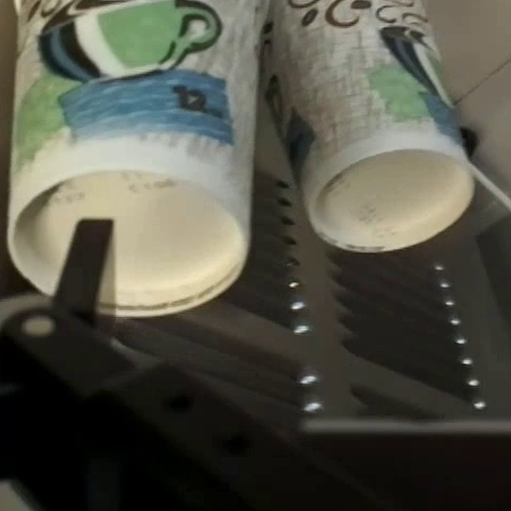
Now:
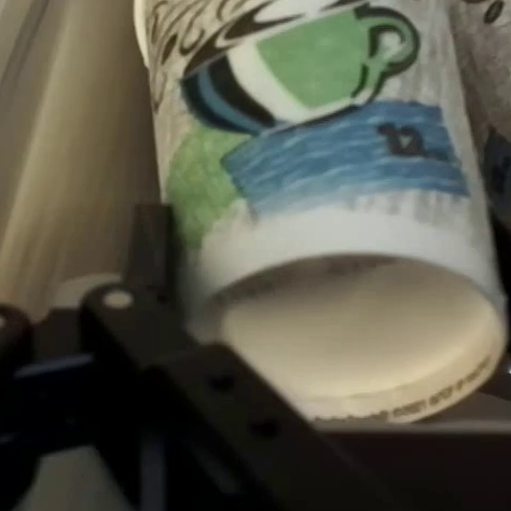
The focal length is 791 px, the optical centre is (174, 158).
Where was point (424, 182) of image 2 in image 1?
[199, 129]
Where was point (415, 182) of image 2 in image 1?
[193, 129]
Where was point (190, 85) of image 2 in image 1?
[44, 41]
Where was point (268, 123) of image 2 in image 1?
[95, 75]
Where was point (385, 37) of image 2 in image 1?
[194, 23]
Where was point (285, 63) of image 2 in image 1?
[115, 32]
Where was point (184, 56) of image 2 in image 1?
[44, 18]
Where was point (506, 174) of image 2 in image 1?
[298, 145]
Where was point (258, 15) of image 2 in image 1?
out of view
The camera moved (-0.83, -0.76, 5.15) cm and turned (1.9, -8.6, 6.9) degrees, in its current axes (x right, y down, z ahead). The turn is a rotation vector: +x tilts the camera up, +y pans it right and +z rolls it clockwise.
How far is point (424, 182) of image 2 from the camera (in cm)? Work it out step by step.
Same point in image 1: (199, 129)
Lens distortion: small
Without the rotation = (199, 129) rotated by (-1.9, 8.6, -6.9) degrees = (317, 145)
Shift in x = 317 - 424 = -107 px
Pixels from centre = 317 - 174 = 143 px
Depth = (focal length * move right - pixels from centre * move ahead) / shift = (791 * (-0.83) - 143 * 5.15) / (-107) = (-656.53 - 736.45) / (-107) = -1392.98 / (-107) = 13.0 cm
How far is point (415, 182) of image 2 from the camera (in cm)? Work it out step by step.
Same point in image 1: (193, 129)
Lens distortion: small
Without the rotation = (193, 129) rotated by (-1.9, 8.6, -6.9) degrees = (311, 146)
Shift in x = 311 - 415 = -104 px
Pixels from centre = 311 - 174 = 137 px
Depth = (focal length * move right - pixels from centre * move ahead) / shift = (791 * (-0.83) - 137 * 5.15) / (-104) = (-656.53 - 705.55) / (-104) = -1362.08 / (-104) = 13.1 cm
